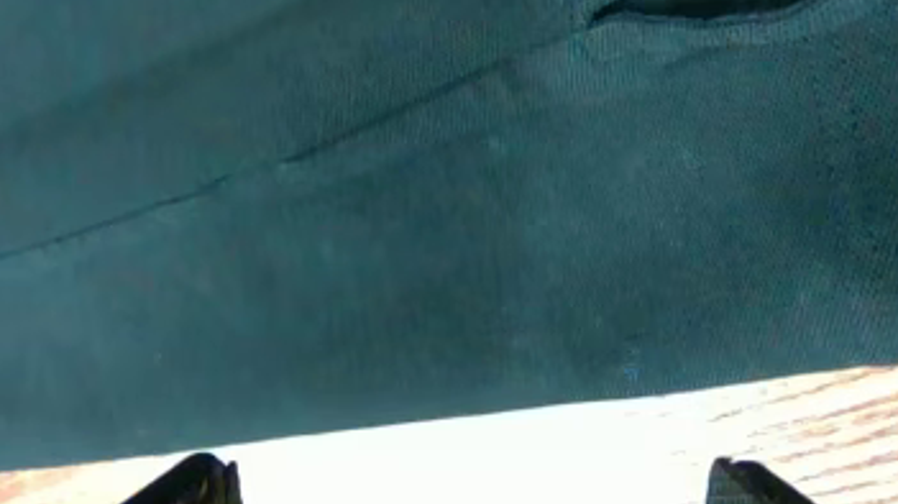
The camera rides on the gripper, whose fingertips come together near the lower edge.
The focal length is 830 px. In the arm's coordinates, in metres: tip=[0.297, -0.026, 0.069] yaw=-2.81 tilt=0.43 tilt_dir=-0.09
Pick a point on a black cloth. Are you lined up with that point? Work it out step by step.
Black cloth: pixel (295, 83)
Spot straight below the gripper: (631, 270)
Gap right in the image: about -0.080 m
Gap up in the image: about 0.033 m
Image right, in the arm's axes = (cos(yaw), sin(yaw)) = (cos(-2.81), sin(-2.81)) = (-0.946, -0.326)
Image up, in the arm's axes = (-sin(yaw), cos(yaw)) = (0.326, -0.946)
Move = gap right * image right + gap up * image up = -0.080 * (-0.946, -0.326) + 0.033 * (0.326, -0.946) = (0.086, -0.005) m
Goal = tip + move = (0.297, -0.026) + (0.086, -0.005) = (0.383, -0.031) m
Length of the move = sqrt(0.086^2 + (-0.005)^2) = 0.086 m
Lined up (within 0.02 m)? 0.086 >= 0.02, so no
